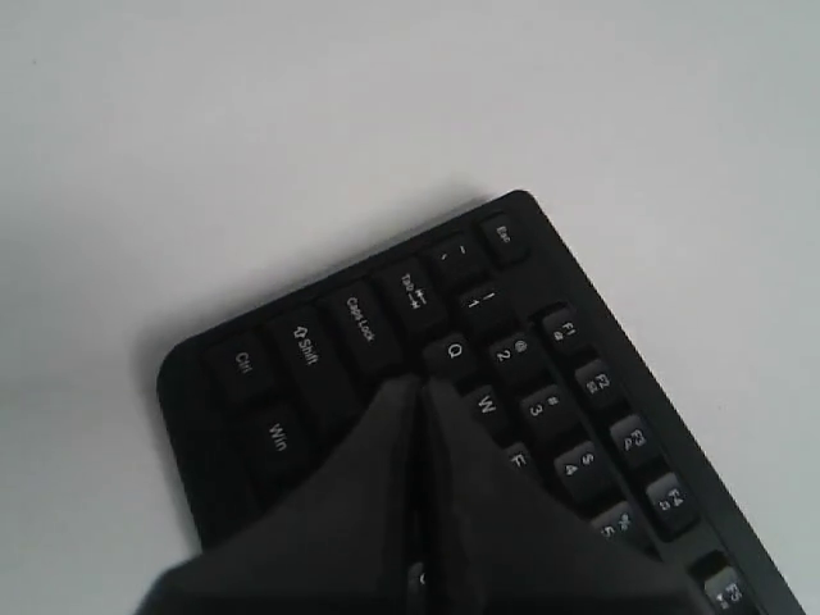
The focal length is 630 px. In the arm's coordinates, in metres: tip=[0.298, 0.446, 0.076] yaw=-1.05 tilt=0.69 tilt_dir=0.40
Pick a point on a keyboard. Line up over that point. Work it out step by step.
Keyboard: at (308, 346)
Going straight down, the gripper lands at: (380, 474)
Error right in the picture ≈ -0.025 m
Error up in the picture ≈ 0.037 m
Picture right, in the arm's axes = (cos(yaw), sin(yaw)) = (cos(-1.05), sin(-1.05)) = (0.498, -0.867)
Picture up, in the arm's axes = (-sin(yaw), cos(yaw)) = (0.867, 0.498)
Move = error right × picture right + error up × picture up = -0.025 × (0.498, -0.867) + 0.037 × (0.867, 0.498) = (0.020, 0.040) m
Goal = tip + move = (0.298, 0.446) + (0.020, 0.040) = (0.318, 0.486) m
Distance to move = √(0.020² + 0.040²) = 0.045 m
Lined up before the move (within 0.02 m)? 0.045 ≥ 0.02, so no
